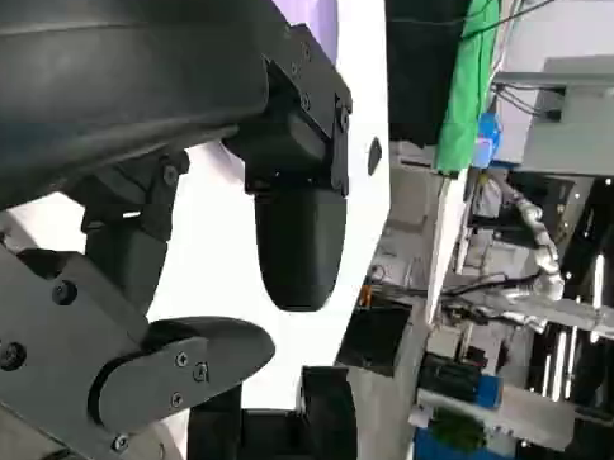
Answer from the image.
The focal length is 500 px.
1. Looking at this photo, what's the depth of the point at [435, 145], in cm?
107.1 centimeters
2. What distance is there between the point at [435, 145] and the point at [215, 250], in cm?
80.7 centimeters
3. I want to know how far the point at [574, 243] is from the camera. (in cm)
514.8 centimeters
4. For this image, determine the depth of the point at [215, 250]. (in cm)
36.3 centimeters
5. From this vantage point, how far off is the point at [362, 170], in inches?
27.3 inches
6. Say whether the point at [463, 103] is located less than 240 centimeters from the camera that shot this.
Yes
